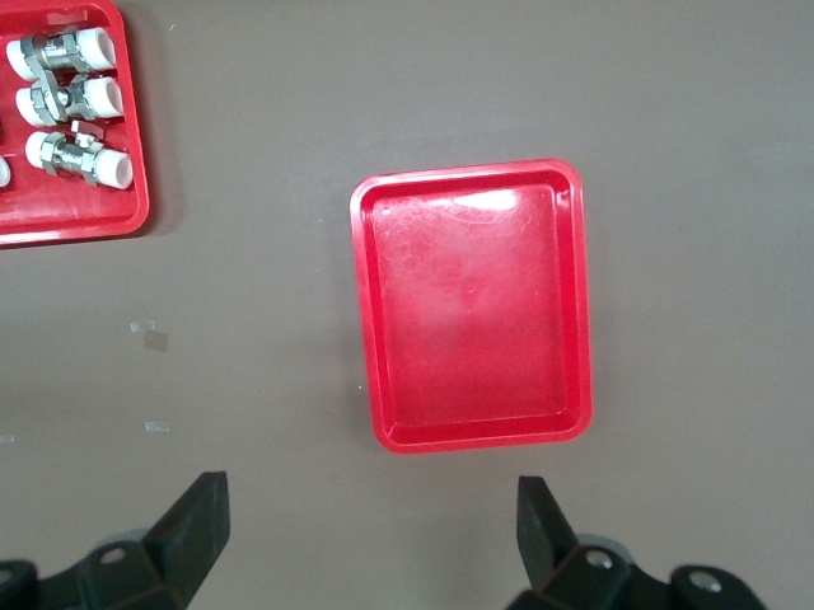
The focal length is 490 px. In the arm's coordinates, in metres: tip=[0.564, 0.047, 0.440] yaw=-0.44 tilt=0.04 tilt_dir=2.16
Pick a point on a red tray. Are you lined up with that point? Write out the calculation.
Red tray: at (475, 305)
Going straight down, the gripper lands at: (409, 320)
Gap right in the image ≈ 0.080 m
Gap up in the image ≈ 0.019 m
Image right, in the arm's axes = (cos(yaw), sin(yaw)) = (cos(-0.44), sin(-0.44)) = (0.905, -0.426)
Image up, in the arm's axes = (-sin(yaw), cos(yaw)) = (0.426, 0.905)
Move = gap right × image right + gap up × image up = 0.080 × (0.905, -0.426) + 0.019 × (0.426, 0.905) = (0.080, -0.017) m
Target = tip + move = (0.564, 0.047) + (0.080, -0.017) = (0.644, 0.030) m
Distance to move = √(0.080² + (-0.017)²) = 0.082 m
Lined up (within 0.02 m)? 0.082 ≥ 0.02, so no
